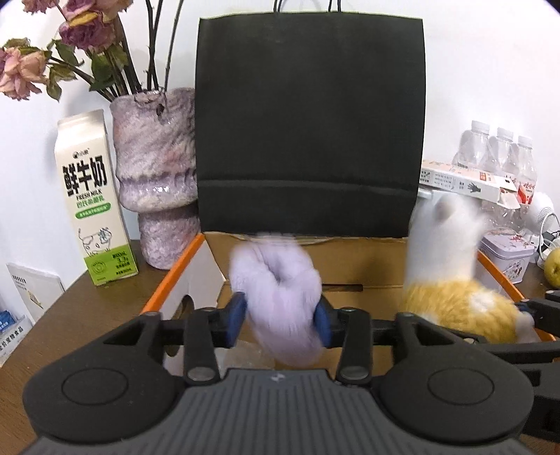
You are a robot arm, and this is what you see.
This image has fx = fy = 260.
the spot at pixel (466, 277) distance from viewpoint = 131 mm.
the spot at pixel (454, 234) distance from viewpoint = 136 mm.
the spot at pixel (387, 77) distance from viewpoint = 216 mm.
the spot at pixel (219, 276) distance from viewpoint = 304 mm.
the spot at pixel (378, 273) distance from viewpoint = 295 mm.
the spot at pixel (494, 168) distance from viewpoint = 314 mm.
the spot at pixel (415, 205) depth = 282 mm.
